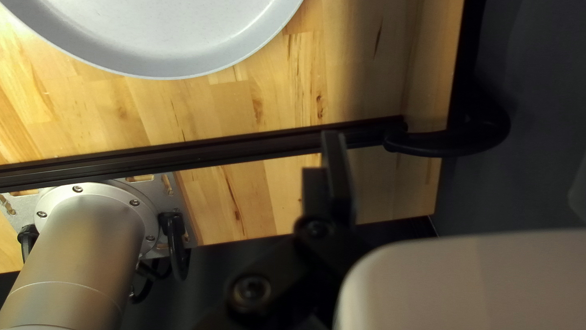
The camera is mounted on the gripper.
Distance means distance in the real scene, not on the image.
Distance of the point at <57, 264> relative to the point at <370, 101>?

31.3 cm.

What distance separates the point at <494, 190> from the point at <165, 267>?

41.6 cm.

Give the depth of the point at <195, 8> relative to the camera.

32.6 cm.

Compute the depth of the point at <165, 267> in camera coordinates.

54.9 cm.

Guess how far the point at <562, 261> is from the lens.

7.3 cm.

